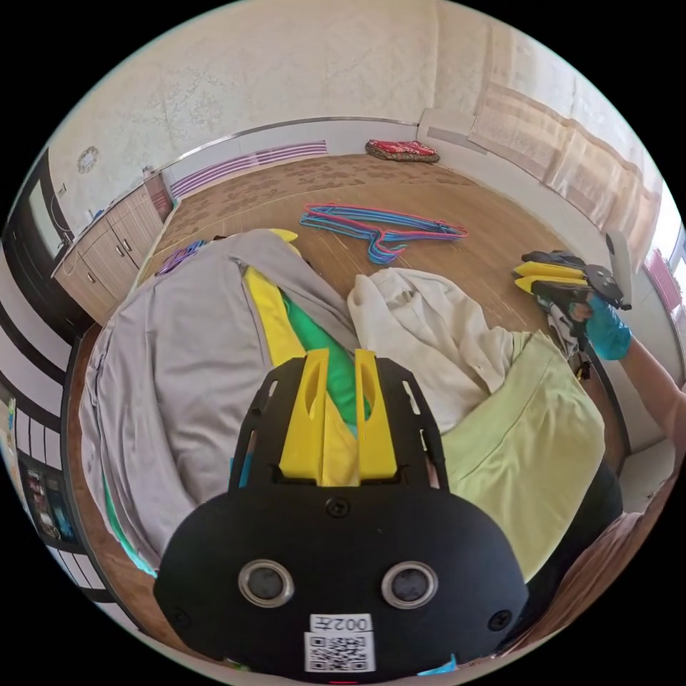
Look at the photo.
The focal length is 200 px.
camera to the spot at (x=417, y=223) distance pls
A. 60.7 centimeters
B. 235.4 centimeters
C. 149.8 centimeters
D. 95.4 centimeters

A. 60.7 centimeters

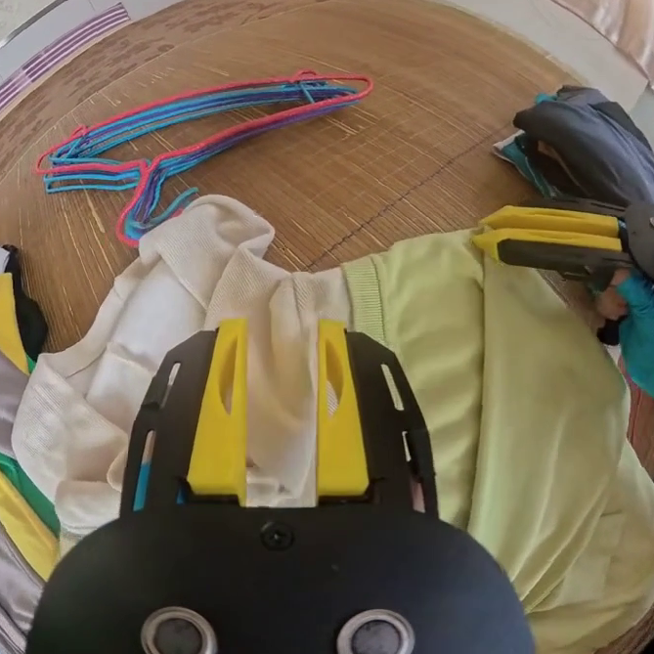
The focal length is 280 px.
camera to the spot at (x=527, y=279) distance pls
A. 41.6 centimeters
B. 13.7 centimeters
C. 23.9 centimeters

C. 23.9 centimeters

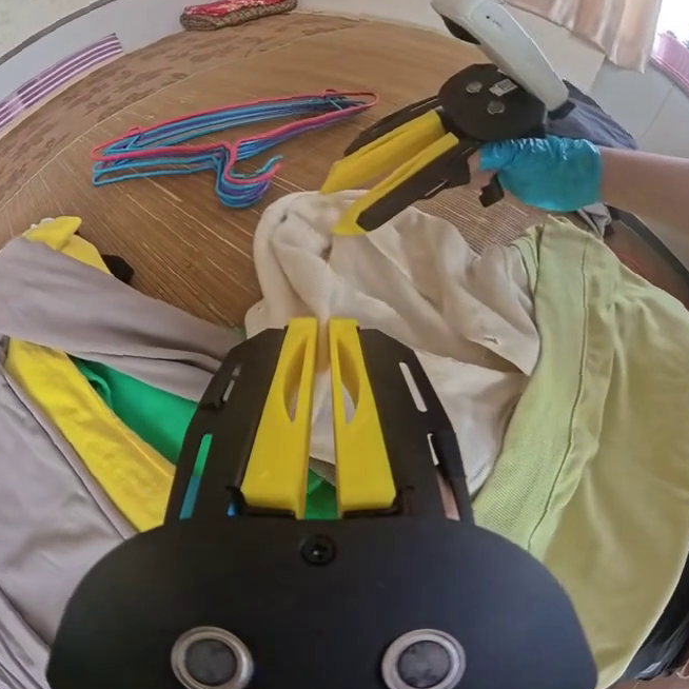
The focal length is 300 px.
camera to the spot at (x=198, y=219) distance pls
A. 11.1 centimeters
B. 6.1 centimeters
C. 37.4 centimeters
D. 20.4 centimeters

C. 37.4 centimeters

